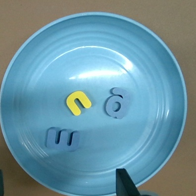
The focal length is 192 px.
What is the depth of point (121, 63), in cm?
21.3
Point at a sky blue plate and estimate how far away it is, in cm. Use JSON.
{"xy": [150, 145], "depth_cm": 21.9}
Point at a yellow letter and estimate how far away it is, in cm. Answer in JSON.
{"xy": [71, 101], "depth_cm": 21.0}
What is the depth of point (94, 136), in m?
0.222
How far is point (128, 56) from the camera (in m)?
0.211
